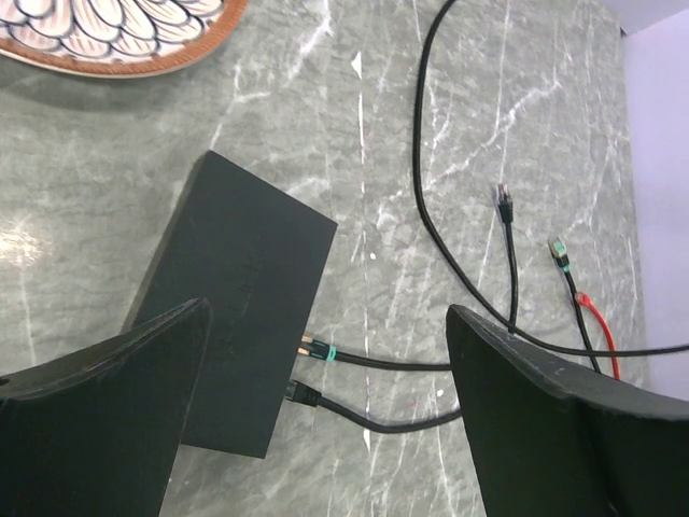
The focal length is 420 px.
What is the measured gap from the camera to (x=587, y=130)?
615mm

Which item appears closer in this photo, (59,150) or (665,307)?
(59,150)

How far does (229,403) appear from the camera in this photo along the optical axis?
0.240 m

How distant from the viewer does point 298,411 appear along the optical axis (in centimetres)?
29.4

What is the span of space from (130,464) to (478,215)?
0.400 m

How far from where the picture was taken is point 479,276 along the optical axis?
42.9cm

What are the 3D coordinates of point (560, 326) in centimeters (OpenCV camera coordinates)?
(26.9, 8.1, 51.9)

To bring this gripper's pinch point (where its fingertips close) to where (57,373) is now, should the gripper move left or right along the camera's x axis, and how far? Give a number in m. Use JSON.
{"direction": "left", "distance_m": 0.051}

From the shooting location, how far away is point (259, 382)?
25.2cm

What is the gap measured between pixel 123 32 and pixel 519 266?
0.424 metres

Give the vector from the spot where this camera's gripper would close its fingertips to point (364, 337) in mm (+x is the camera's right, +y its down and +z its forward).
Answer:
(23, 43, 185)

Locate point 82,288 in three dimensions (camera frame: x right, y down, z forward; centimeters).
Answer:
(-13.9, 1.4, 22.3)

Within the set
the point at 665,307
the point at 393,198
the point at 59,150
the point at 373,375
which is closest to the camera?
the point at 59,150

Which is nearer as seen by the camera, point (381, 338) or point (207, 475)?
point (207, 475)

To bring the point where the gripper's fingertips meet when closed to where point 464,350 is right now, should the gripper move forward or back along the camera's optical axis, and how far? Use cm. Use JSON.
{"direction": "back", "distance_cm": 2.3}

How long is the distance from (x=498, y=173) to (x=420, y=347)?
0.224 m

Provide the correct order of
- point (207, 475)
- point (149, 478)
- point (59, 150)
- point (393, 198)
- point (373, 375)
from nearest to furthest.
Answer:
point (149, 478)
point (59, 150)
point (207, 475)
point (373, 375)
point (393, 198)

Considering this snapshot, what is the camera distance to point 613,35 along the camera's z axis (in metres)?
0.708

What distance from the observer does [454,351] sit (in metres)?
0.138

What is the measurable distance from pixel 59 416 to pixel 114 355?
0.021 metres

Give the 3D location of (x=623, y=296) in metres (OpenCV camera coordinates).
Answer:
(0.434, 0.055, 0.645)

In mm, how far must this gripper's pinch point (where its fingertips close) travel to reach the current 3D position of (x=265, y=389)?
127

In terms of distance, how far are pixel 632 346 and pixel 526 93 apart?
427mm

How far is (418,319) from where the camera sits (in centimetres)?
37.2

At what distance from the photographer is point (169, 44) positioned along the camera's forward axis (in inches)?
9.33

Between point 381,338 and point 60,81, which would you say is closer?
point 60,81

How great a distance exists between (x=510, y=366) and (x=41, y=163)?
24.2 centimetres
